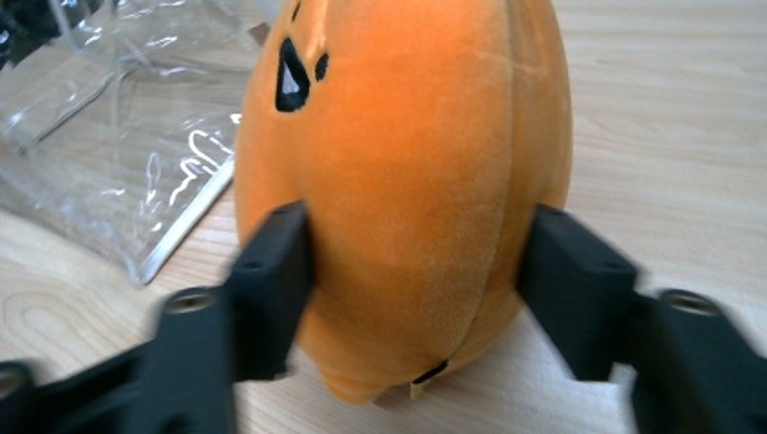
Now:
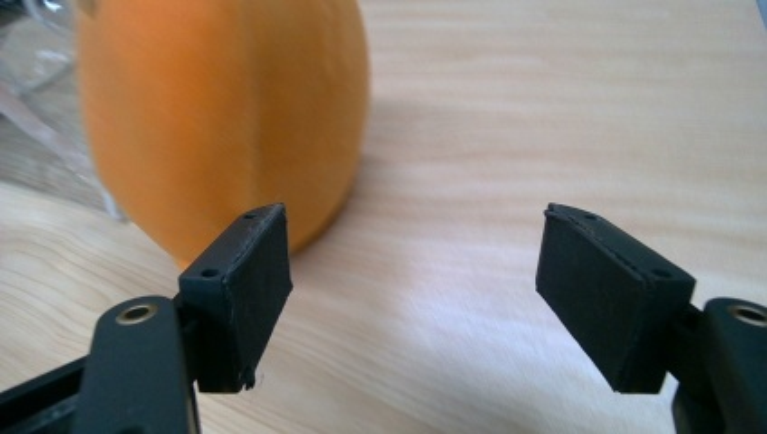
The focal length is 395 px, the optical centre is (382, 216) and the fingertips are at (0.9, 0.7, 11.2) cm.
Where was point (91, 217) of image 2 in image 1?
[114, 276]
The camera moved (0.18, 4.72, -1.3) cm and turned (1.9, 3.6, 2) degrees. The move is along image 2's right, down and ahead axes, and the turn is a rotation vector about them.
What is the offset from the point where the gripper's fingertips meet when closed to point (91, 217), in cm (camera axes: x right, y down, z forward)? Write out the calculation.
Same point in image 1: (114, 276)
Lens distortion: small
Corrected for the turn = (114, 276) rotated by (-1.9, -3.6, -2) degrees = (77, 303)
Disparity in y = 303 - 217 = 86 px
Pixels from centre = 303 - 216 = 87 px
Depth = (focal length * move down - pixels from centre * move ahead) / disparity = (395 * 4.72 - 87 * (-1.3)) / 86 = (1864.4 - (-113.1)) / 86 = 1977.5 / 86 = 23.0 cm
Right of the camera ≈ -17.2 cm
Down from the camera ≈ 0.1 cm
Offset = (right, down, depth) - fingertips = (-17.2, 0.1, 23.0) - (0.9, 0.7, 11.2) = (-18.1, -0.6, 11.8) cm
Between the fingers? no
